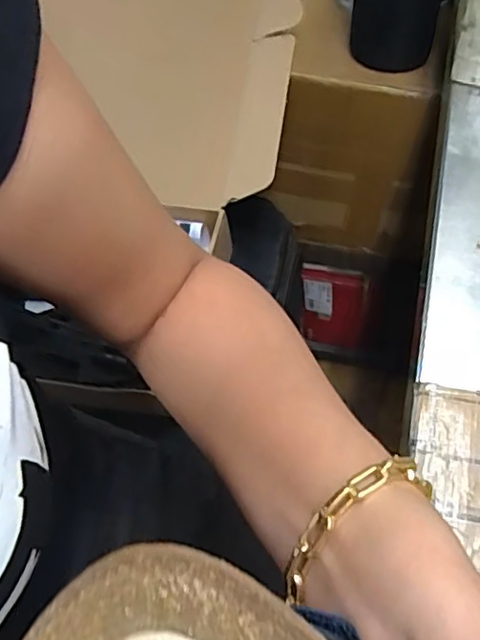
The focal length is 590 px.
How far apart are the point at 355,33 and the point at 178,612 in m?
0.704

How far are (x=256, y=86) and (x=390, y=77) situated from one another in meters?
0.164

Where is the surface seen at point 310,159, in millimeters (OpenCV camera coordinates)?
(93, -205, 738)

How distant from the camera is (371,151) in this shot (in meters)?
0.692

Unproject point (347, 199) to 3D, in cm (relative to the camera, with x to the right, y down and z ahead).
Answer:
(15.0, -16.5, 78.3)

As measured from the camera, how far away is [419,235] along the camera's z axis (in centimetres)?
78.8

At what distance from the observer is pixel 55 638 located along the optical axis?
112 mm

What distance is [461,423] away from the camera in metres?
0.323

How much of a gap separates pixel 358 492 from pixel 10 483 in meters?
0.108

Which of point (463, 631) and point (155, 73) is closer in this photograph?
point (463, 631)

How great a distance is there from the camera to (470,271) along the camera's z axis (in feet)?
1.251

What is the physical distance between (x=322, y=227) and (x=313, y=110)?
0.208 metres

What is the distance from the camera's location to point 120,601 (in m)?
0.113

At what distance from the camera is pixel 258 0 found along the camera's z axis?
0.646 metres

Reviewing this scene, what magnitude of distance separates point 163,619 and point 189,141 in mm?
770

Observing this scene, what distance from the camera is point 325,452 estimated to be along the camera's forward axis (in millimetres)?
205

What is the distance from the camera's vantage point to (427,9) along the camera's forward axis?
1.965 feet

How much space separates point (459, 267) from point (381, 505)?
0.247 meters

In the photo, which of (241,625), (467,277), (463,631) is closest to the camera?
(241,625)

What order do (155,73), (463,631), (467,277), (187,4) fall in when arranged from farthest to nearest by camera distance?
(155,73), (187,4), (467,277), (463,631)

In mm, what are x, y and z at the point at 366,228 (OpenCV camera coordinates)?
(183, -132, 816)

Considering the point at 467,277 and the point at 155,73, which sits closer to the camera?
the point at 467,277

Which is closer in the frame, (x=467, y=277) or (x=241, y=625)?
(x=241, y=625)
